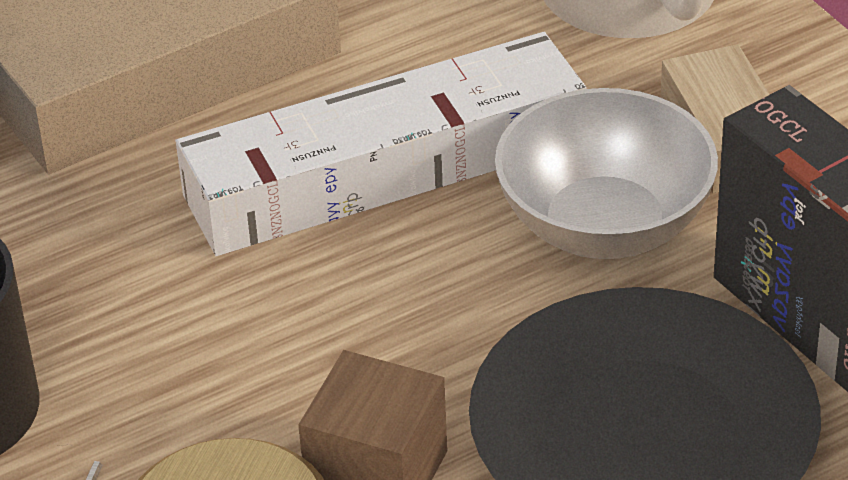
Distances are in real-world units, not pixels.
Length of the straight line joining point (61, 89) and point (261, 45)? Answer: 11 cm
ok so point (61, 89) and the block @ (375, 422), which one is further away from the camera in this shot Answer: Point (61, 89)
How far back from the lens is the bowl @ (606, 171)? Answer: 115 cm
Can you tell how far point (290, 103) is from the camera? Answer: 121 cm
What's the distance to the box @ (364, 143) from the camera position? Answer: 113 cm
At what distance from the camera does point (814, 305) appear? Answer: 104 cm
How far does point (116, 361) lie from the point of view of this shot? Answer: 108 cm
